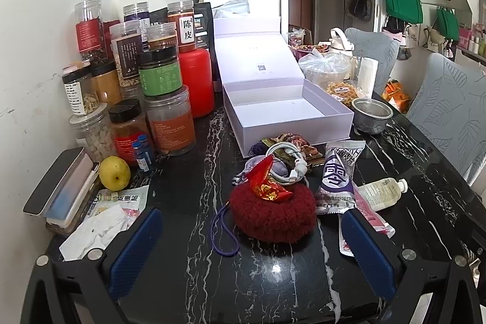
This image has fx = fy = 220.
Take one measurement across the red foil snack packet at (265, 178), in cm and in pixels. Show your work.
Physical size ≈ 5.1 cm
Opposite edges: (258, 163), (277, 202)
Apparent size = sqrt((277 - 258)^2 + (202 - 163)^2) = 43 px
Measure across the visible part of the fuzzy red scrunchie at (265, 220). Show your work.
Physical size ≈ 9.4 cm
Opposite edges: (231, 211), (315, 213)
Apparent size = sqrt((315 - 231)^2 + (213 - 211)^2) = 84 px
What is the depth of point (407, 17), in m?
1.344
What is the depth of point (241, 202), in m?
0.235
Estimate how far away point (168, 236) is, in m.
0.242
